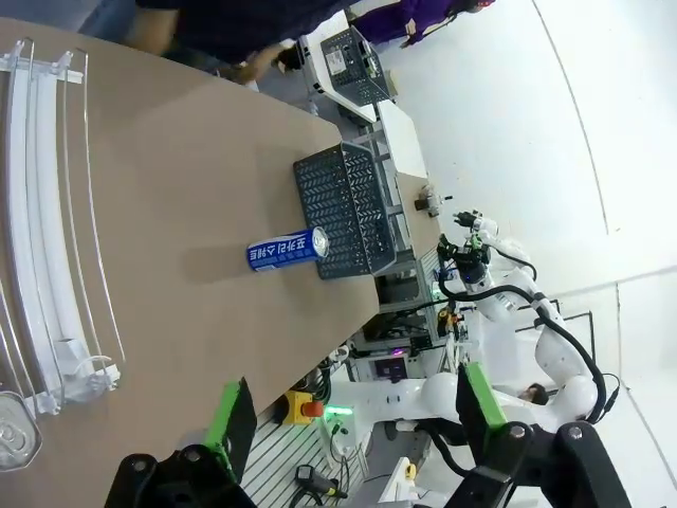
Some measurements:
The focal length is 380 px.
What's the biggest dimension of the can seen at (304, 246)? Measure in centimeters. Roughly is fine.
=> Around 14 centimeters, longest side.
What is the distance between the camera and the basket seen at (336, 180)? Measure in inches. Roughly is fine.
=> 32 inches, roughly.
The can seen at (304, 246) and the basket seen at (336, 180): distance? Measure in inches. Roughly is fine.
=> ~10 inches
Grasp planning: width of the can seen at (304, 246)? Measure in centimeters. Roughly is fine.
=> roughly 5 centimeters
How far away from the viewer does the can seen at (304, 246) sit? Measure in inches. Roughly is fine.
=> It's 24 inches away.
